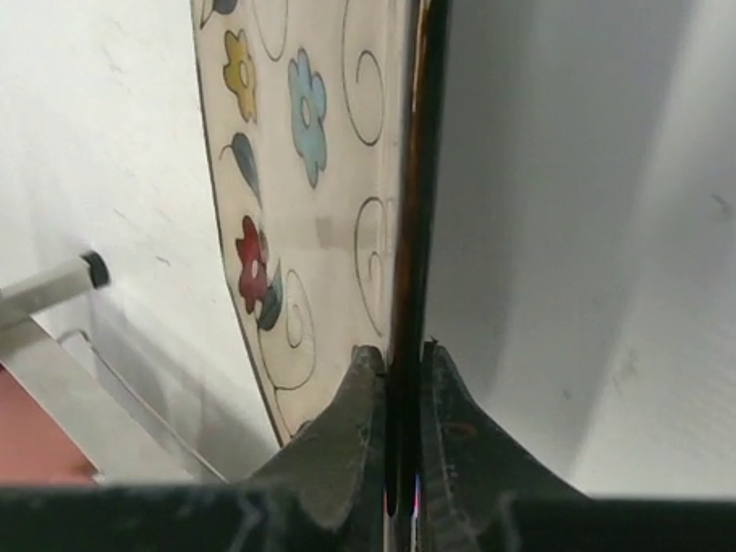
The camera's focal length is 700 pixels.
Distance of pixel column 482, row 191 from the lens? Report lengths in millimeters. ~219 millimeters.
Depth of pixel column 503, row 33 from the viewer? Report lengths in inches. ~7.7 inches.
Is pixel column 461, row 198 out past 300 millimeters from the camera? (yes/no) No.
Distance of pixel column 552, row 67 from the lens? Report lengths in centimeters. ~18.8 centimeters.
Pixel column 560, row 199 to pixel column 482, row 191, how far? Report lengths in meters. ~0.027 meters.
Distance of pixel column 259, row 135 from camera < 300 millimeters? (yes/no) Yes.
